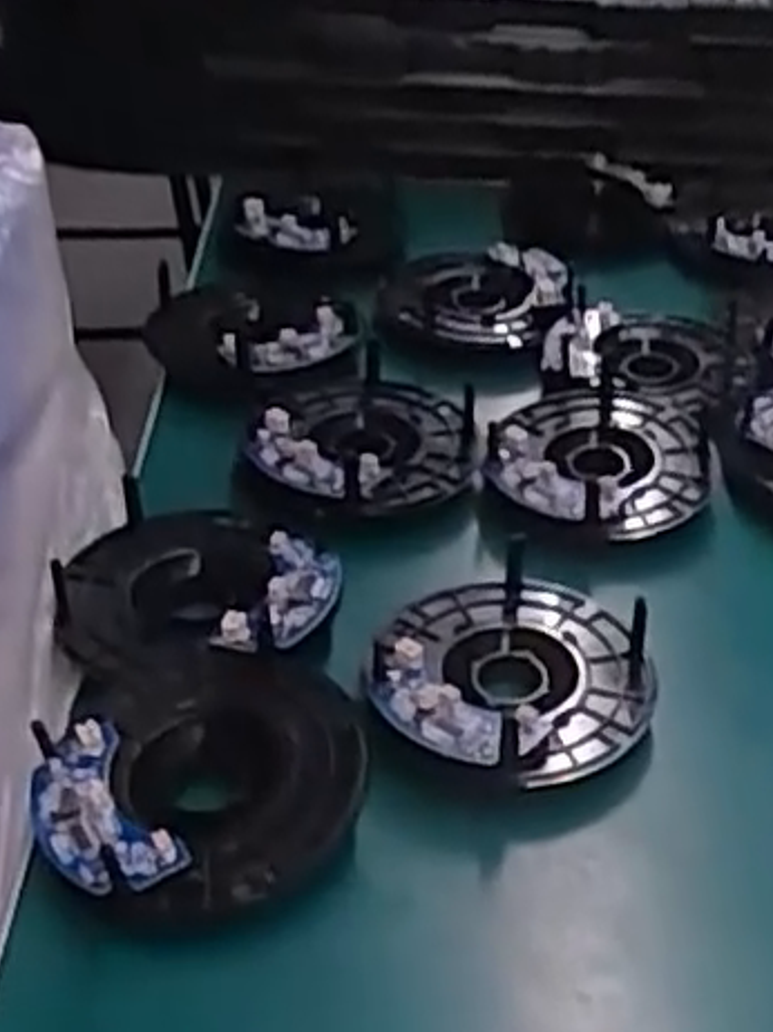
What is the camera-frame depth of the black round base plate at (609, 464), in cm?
61.7
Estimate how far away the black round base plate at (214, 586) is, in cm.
51.9
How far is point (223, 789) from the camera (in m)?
0.438
